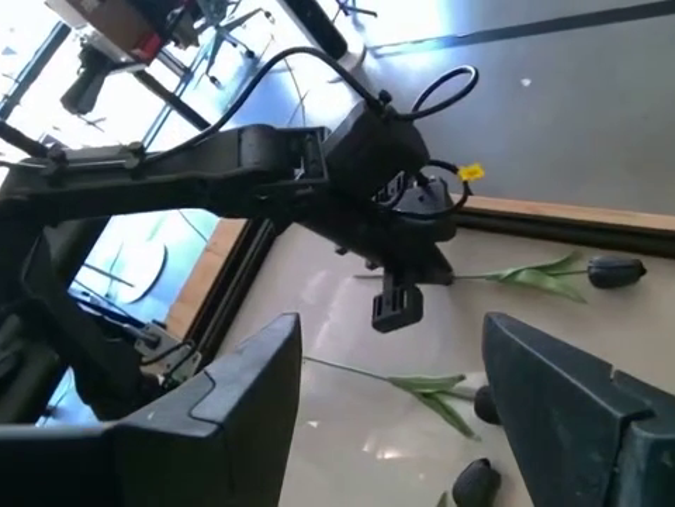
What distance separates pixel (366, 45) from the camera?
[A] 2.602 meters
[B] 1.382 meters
[A]
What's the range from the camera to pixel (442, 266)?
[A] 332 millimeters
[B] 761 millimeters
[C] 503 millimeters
[C]
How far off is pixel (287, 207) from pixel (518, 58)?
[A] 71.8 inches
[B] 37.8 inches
[A]
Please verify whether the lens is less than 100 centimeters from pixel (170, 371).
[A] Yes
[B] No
[A]
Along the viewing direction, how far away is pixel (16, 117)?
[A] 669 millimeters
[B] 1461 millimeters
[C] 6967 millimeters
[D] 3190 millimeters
[D]
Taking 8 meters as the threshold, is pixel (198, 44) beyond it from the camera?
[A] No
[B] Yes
[A]
